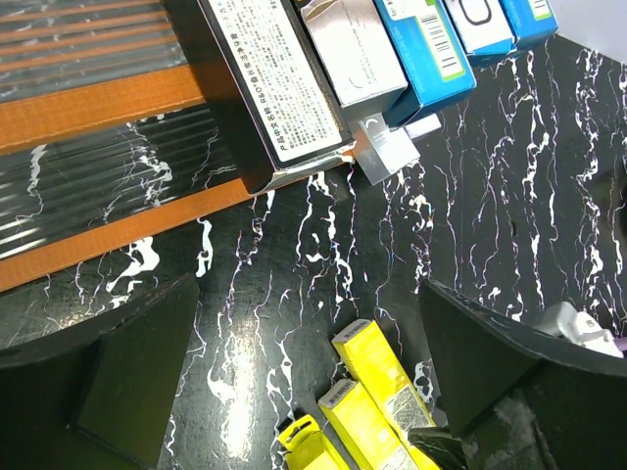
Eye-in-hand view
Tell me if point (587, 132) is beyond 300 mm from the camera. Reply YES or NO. YES.
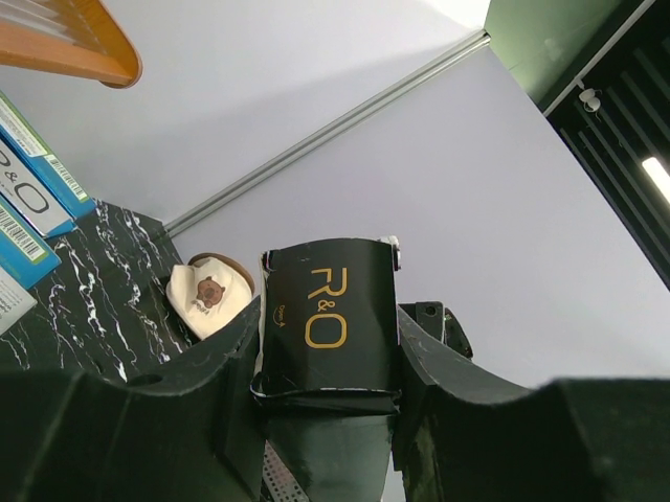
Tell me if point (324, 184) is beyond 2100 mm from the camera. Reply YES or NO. NO.
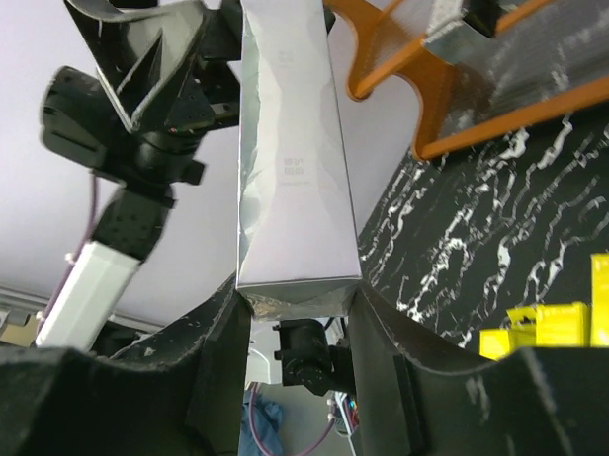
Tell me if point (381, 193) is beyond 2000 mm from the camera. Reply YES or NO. NO.
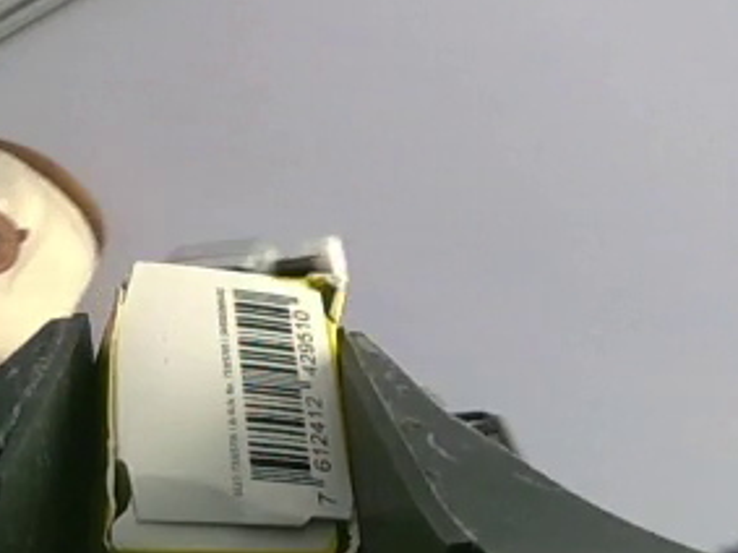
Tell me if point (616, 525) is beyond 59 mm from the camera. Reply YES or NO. YES.
